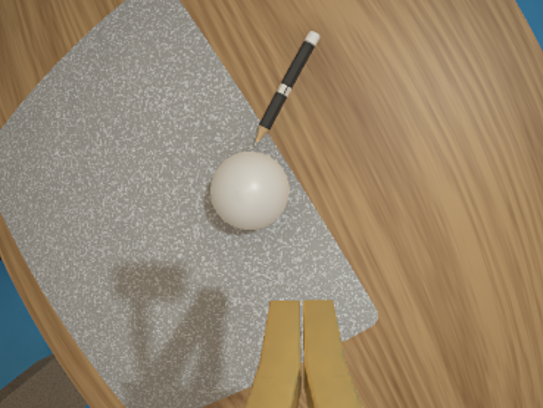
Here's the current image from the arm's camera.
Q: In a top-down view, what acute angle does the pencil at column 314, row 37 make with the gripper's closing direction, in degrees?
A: 61
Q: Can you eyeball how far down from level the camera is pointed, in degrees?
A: 80
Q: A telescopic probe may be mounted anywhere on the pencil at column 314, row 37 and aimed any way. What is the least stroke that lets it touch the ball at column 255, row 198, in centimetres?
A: 1.2
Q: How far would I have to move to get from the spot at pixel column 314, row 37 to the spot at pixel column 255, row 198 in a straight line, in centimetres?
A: 13.5
